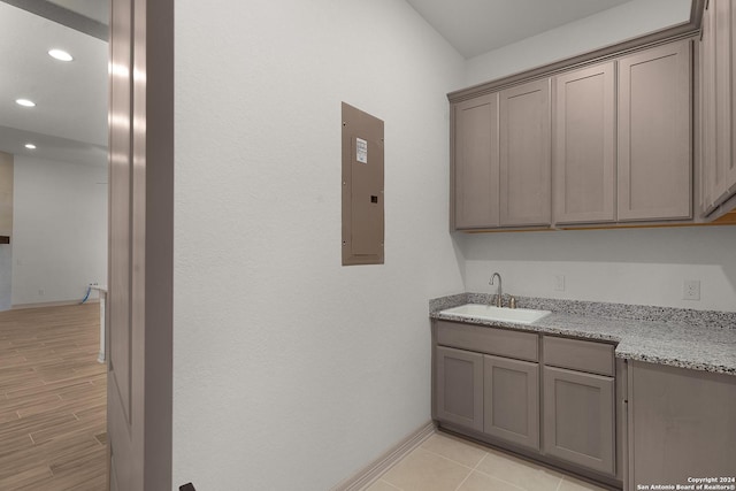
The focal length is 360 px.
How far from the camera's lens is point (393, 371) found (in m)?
2.33

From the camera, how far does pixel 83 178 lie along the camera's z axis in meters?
8.23

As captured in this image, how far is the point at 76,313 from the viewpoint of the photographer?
7.03 metres

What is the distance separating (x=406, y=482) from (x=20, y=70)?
5188 millimetres

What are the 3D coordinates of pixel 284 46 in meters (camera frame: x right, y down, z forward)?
(-0.38, -0.91, 1.65)

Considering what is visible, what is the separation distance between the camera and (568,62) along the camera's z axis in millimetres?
2393

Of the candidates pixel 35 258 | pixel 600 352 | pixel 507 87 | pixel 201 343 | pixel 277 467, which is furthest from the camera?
pixel 35 258

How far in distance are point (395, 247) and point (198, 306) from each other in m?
1.32

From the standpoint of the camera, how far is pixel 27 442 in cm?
254

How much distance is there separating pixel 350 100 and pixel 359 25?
45cm

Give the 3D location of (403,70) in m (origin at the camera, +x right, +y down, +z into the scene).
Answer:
(0.24, -1.18, 2.43)

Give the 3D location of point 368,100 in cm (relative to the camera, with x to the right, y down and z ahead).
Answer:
(0, -86, 215)

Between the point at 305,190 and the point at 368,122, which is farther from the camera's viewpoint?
the point at 368,122

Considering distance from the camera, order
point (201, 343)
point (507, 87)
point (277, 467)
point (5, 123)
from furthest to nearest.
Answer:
point (5, 123) → point (507, 87) → point (277, 467) → point (201, 343)

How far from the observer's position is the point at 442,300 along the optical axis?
111 inches

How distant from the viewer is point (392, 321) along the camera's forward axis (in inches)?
91.4

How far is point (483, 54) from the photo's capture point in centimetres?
314

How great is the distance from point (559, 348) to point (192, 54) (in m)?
2.38

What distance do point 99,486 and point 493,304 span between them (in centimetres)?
292

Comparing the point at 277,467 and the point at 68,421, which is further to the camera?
the point at 68,421

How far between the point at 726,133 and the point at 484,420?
79.2 inches

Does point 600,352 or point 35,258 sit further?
point 35,258

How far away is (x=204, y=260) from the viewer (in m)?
1.35
